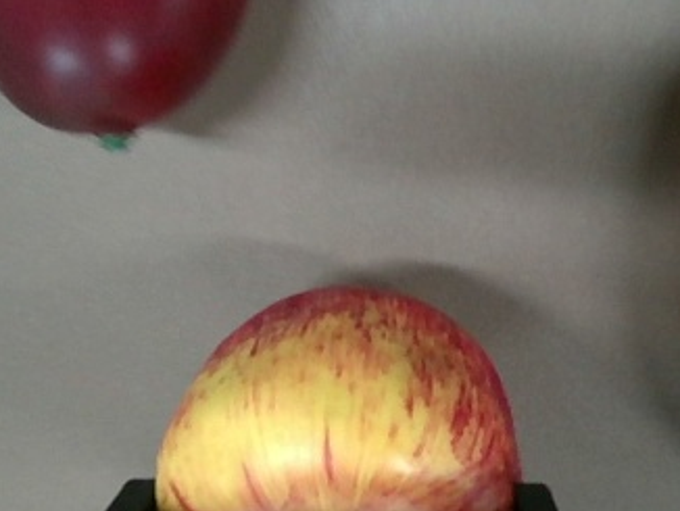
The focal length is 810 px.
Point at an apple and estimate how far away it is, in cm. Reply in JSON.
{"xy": [341, 453], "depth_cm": 12.8}
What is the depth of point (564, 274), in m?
0.199
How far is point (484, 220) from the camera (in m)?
0.198
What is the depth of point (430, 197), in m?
0.198
